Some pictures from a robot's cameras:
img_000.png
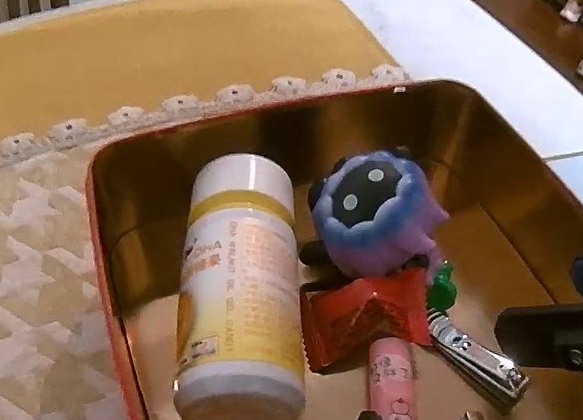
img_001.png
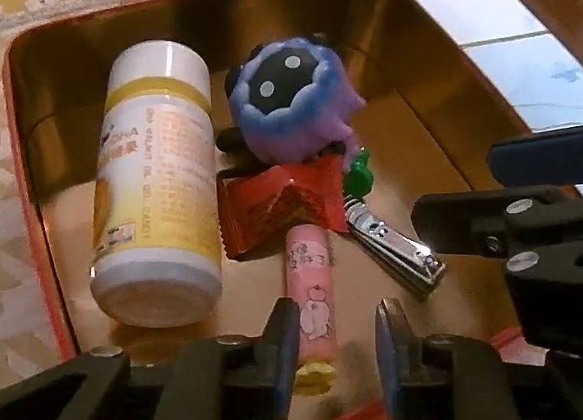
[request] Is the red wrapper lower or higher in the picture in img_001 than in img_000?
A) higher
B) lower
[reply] A
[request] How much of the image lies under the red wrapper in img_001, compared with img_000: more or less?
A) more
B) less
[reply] A
